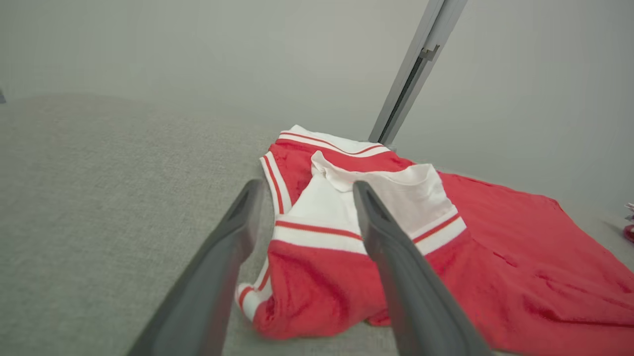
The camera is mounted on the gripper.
[request] I need to know: is the spot at (x=99, y=178) nearer the camera than the spot at (x=270, y=318) is?
[reply] nope
[request] Can you tell how far the spot at (x=430, y=187) is from the camera?
[reply] 188 mm
[request] Checking: how far is the spot at (x=407, y=148) from my camera right now?
[reply] 685 mm
[request] Please tell me the depth of the spot at (x=410, y=92) as seen from the camera.
[reply] 597 mm
[request] depth of the spot at (x=488, y=154)
[reply] 690 mm
[request] Give me the depth of the spot at (x=580, y=33).
[reply] 503 mm
